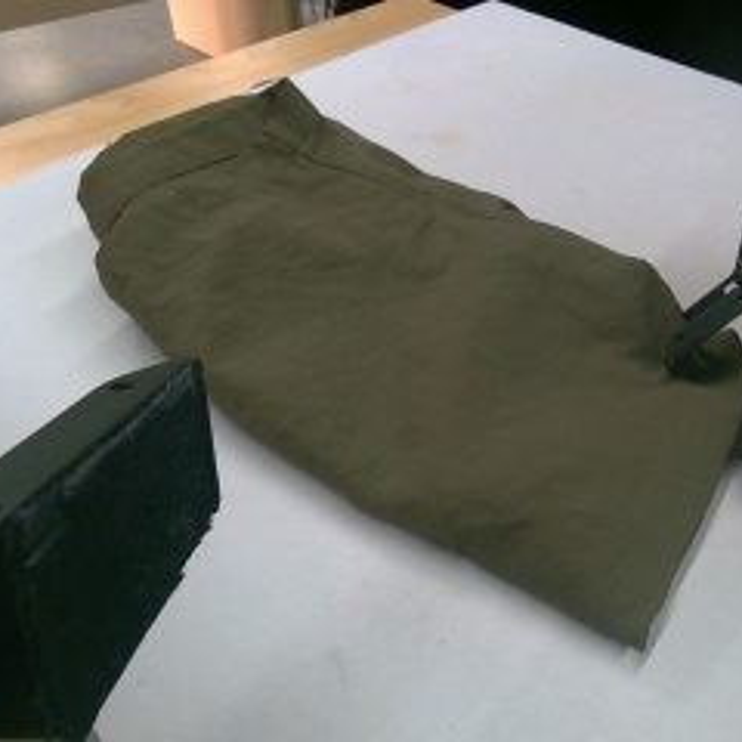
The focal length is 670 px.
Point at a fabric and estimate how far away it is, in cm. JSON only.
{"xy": [425, 338], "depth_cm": 26.1}
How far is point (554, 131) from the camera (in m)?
0.457
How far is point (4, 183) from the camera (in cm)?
36.2
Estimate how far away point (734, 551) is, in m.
0.243
